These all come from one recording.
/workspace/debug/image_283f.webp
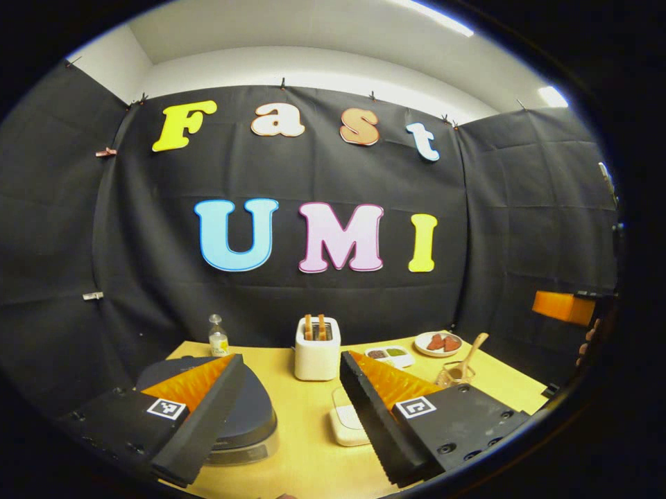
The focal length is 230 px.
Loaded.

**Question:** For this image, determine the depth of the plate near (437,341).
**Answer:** 73.4 centimeters.

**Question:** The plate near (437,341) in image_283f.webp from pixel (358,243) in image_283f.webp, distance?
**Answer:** 55.5 centimeters.

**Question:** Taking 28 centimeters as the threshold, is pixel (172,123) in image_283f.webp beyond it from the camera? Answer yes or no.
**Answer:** Yes.

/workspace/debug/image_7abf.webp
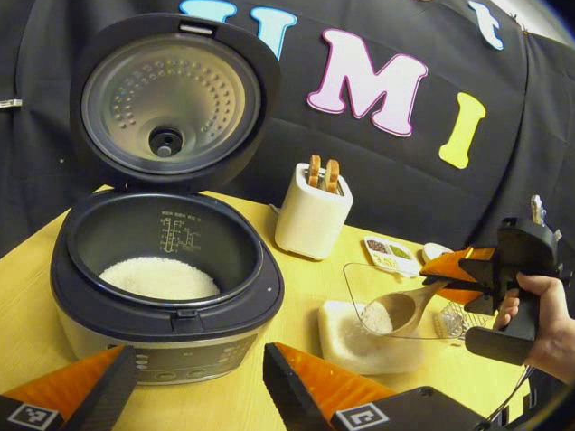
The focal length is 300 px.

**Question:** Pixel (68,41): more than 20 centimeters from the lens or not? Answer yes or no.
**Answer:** Yes.

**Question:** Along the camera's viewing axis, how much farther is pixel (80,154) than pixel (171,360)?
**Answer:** 7.3 centimeters.

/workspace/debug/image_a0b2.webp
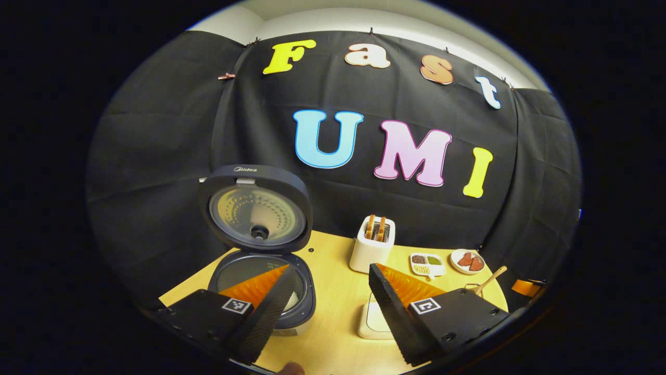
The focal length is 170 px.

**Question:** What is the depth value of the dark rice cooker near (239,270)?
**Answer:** 31.3 centimeters.

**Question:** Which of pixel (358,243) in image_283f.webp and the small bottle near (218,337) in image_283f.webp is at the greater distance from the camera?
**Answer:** Pixel (358,243) in image_283f.webp.

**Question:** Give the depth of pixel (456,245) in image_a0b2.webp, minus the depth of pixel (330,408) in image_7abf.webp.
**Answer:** 63.2 centimeters.

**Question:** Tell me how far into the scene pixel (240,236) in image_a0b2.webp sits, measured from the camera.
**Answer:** 34.0 centimeters.

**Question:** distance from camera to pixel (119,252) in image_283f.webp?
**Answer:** 60.8 centimeters.

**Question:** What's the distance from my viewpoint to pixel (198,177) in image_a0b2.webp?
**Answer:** 70.3 centimeters.

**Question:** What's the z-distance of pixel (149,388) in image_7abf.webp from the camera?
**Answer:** 24.1 centimeters.

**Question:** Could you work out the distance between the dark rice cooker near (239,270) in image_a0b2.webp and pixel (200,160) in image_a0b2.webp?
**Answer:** 76.2 centimeters.

